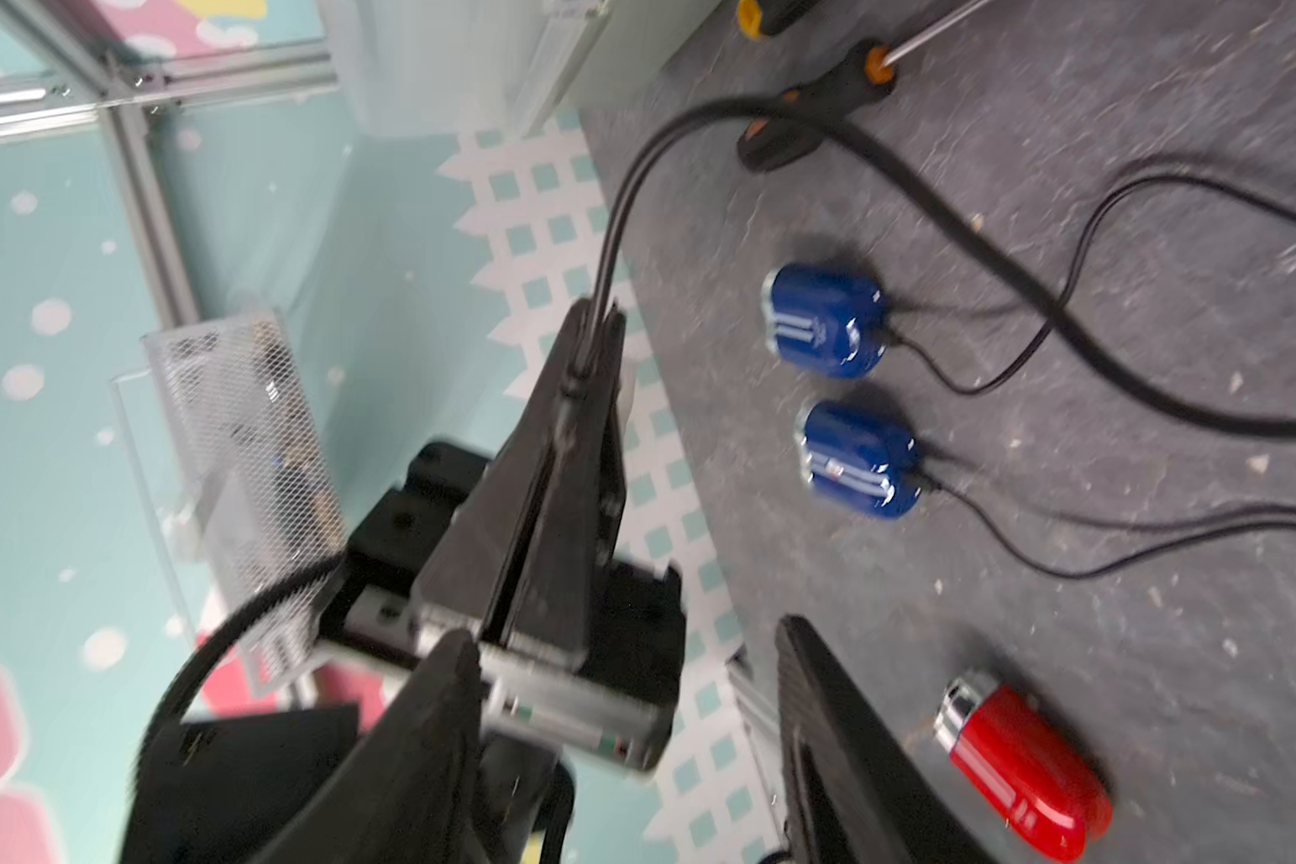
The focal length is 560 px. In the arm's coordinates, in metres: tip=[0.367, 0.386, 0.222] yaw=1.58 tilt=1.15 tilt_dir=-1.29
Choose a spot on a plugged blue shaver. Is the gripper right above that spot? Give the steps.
Plugged blue shaver: pixel (857, 452)
Going straight down, the gripper lands at: (1287, 337)
Gap right in the image ~ -0.091 m
Gap up in the image ~ -0.130 m
Image right, in the arm's axes = (cos(yaw), sin(yaw)) = (cos(1.58), sin(1.58)) = (-0.009, 1.000)
Image up, in the arm's axes = (-sin(yaw), cos(yaw)) = (-1.000, -0.009)
Move = gap right * image right + gap up * image up = -0.091 * (-0.009, 1.000) + (-0.130) * (-1.000, -0.009) = (0.131, -0.090) m
Target = tip + move = (0.367, 0.386) + (0.131, -0.090) = (0.498, 0.296) m
Length of the move = sqrt(0.131**2 + (-0.090)**2) = 0.159 m
Lined up (within 0.02 m)? 0.159 >= 0.02, so no
